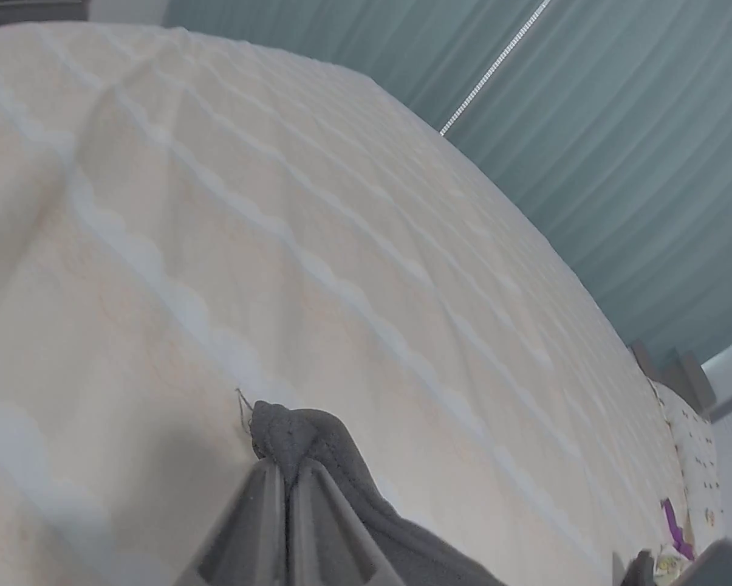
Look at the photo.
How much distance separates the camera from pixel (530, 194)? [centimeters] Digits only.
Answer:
123.3
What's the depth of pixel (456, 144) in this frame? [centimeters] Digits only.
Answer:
123.9
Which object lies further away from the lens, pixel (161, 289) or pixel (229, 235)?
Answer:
pixel (229, 235)
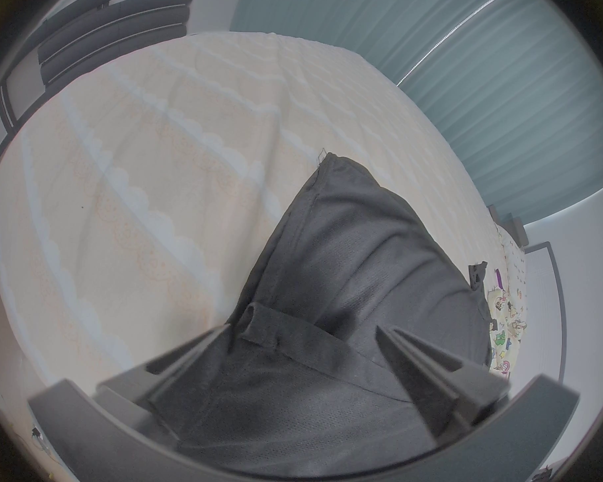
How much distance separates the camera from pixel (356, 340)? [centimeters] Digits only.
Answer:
12.0
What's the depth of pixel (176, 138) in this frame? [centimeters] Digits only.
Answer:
11.2
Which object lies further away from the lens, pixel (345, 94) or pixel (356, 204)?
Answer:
pixel (345, 94)
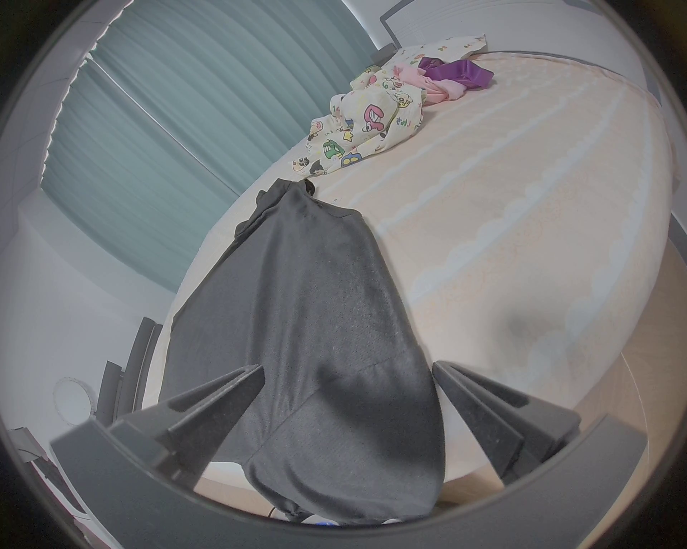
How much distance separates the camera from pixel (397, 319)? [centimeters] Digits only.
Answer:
10.6
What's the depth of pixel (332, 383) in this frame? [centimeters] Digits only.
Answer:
10.8
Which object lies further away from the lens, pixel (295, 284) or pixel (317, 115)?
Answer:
pixel (317, 115)
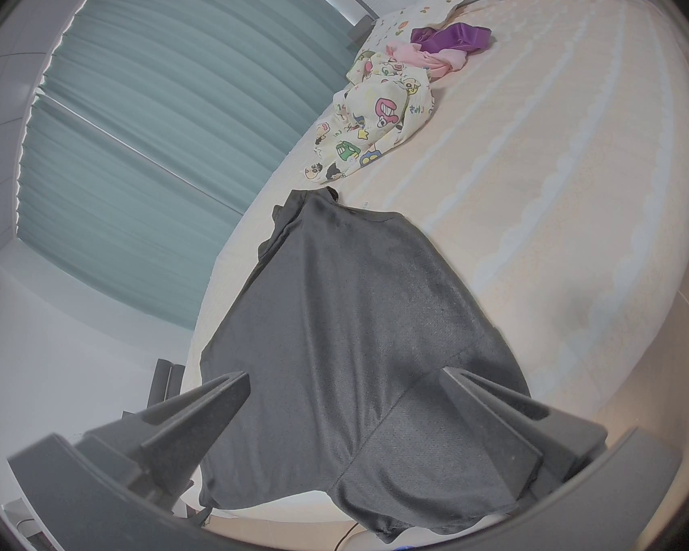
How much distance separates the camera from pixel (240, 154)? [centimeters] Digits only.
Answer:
131.0
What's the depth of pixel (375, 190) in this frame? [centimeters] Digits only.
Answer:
27.5
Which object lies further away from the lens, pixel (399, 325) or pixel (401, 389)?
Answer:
pixel (399, 325)
